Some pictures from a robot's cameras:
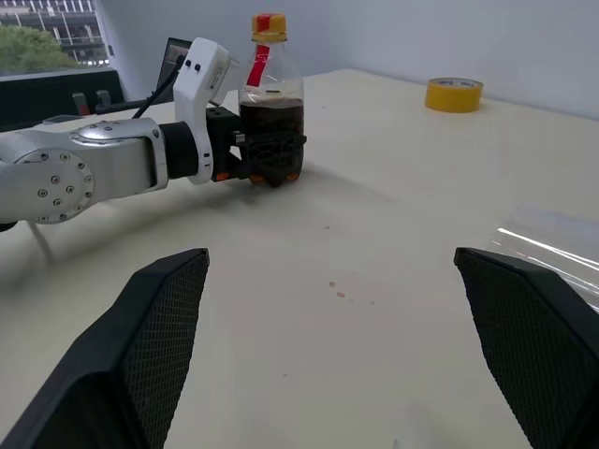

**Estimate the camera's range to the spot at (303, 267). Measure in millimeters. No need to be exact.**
270 mm.

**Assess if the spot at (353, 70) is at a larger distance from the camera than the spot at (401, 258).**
Yes.

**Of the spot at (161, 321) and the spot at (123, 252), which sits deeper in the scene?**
The spot at (123, 252).

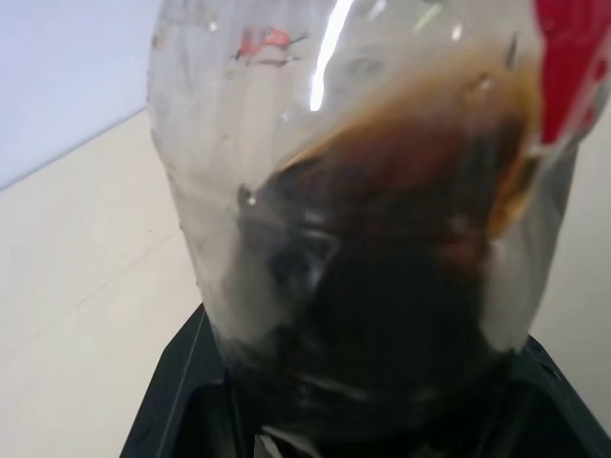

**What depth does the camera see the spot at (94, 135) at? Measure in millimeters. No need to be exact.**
518 mm.

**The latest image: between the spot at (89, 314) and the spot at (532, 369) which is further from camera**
The spot at (89, 314).

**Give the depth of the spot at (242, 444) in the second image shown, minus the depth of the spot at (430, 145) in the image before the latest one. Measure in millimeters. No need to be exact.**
-397 mm.

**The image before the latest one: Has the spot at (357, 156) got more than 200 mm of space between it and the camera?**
Yes.

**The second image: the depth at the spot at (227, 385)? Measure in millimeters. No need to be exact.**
66 mm.

